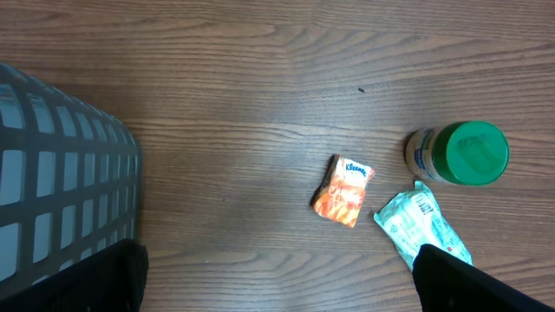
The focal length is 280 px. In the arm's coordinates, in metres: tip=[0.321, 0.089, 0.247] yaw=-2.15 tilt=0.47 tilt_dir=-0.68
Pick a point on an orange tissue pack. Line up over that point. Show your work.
Orange tissue pack: at (340, 196)
Where the gripper would land: (267, 186)
Gap right in the image: about 0.084 m
Gap up in the image: about -0.008 m
Image right, in the arm's axes = (cos(yaw), sin(yaw)) = (cos(-2.15), sin(-2.15)) = (-0.547, -0.837)
Image up, in the arm's axes = (-sin(yaw), cos(yaw)) = (0.837, -0.547)
Move = gap right * image right + gap up * image up = 0.084 * (-0.547, -0.837) + (-0.008) * (0.837, -0.547) = (-0.053, -0.066) m
Target = tip + move = (0.321, 0.089) + (-0.053, -0.066) = (0.268, 0.023) m
Distance to move = sqrt((-0.053)^2 + (-0.066)^2) = 0.085 m
Lined up before moving (within 0.02 m)? 0.085 >= 0.02, so no
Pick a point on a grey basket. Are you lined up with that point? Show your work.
Grey basket: at (72, 156)
Where the gripper would land: (267, 186)
Gap right in the image: about -0.136 m
Gap up in the image: about 0.035 m
Image right, in the arm's axes = (cos(yaw), sin(yaw)) = (cos(-2.15), sin(-2.15)) = (-0.547, -0.837)
Image up, in the arm's axes = (-sin(yaw), cos(yaw)) = (0.837, -0.547)
Move = gap right * image right + gap up * image up = -0.136 * (-0.547, -0.837) + 0.035 * (0.837, -0.547) = (0.104, 0.095) m
Target = tip + move = (0.321, 0.089) + (0.104, 0.095) = (0.425, 0.184) m
Distance to move = sqrt(0.104^2 + 0.095^2) = 0.141 m
Lined up (within 0.02 m)? 0.141 >= 0.02, so no
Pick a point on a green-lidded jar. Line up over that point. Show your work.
Green-lidded jar: at (457, 152)
Where the gripper would land: (267, 186)
Gap right in the image: about 0.186 m
Gap up in the image: about 0.042 m
Image right, in the arm's axes = (cos(yaw), sin(yaw)) = (cos(-2.15), sin(-2.15)) = (-0.547, -0.837)
Image up, in the arm's axes = (-sin(yaw), cos(yaw)) = (0.837, -0.547)
Move = gap right * image right + gap up * image up = 0.186 * (-0.547, -0.837) + 0.042 * (0.837, -0.547) = (-0.067, -0.179) m
Target = tip + move = (0.321, 0.089) + (-0.067, -0.179) = (0.254, -0.090) m
Distance to move = sqrt((-0.067)^2 + (-0.179)^2) = 0.191 m
Lined up before moving (within 0.02 m)? 0.191 >= 0.02, so no
